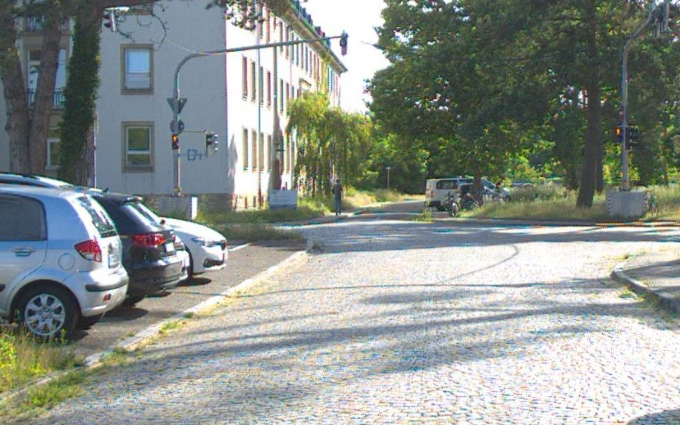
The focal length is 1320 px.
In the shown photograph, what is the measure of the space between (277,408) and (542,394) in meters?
1.89

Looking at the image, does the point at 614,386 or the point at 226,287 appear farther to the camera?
the point at 226,287

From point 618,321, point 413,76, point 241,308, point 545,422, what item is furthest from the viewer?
point 413,76

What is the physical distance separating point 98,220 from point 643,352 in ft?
20.0

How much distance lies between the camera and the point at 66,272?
1338cm

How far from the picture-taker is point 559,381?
10209 mm

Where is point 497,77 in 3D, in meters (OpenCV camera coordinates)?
(6.74, -5.53, 56.45)

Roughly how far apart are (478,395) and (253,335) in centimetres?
491

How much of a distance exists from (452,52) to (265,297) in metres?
50.9

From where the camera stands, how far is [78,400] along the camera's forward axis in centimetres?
1032

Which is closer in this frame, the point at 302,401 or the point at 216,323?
the point at 302,401

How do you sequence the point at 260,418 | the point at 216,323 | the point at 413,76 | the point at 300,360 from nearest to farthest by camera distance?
the point at 260,418 → the point at 300,360 → the point at 216,323 → the point at 413,76

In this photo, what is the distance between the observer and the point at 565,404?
355 inches

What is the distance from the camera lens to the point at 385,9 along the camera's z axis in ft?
242

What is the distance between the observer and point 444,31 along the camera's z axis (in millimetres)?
71522

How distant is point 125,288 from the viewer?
14.5m

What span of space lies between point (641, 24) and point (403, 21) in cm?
2167

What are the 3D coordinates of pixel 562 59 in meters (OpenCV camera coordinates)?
(9.28, -6.12, 54.77)

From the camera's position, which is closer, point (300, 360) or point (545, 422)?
point (545, 422)

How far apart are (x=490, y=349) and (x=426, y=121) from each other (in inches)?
2289

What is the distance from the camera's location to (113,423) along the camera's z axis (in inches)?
356

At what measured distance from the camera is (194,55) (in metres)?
53.4

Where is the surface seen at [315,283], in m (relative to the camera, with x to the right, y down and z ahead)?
(-0.38, 1.06, 21.02)
